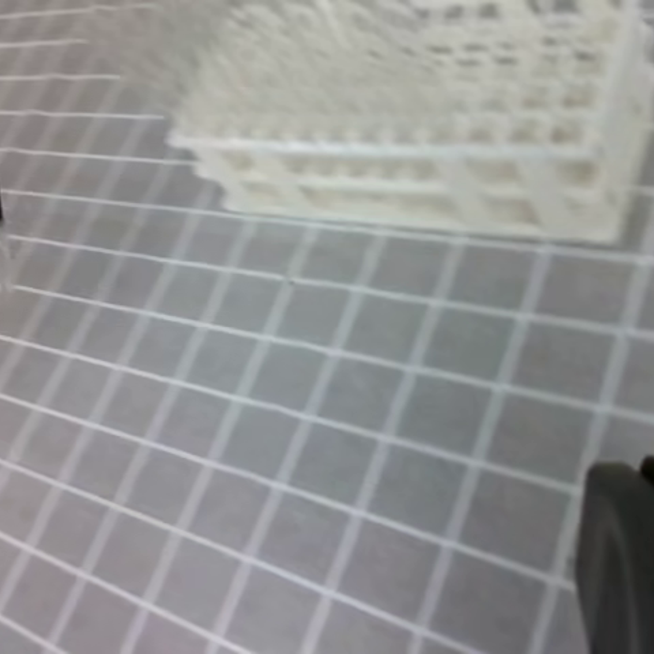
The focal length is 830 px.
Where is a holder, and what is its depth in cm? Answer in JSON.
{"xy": [447, 151], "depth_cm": 37.3}
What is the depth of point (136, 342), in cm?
49.2
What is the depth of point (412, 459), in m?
0.385
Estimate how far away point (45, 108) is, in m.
0.644
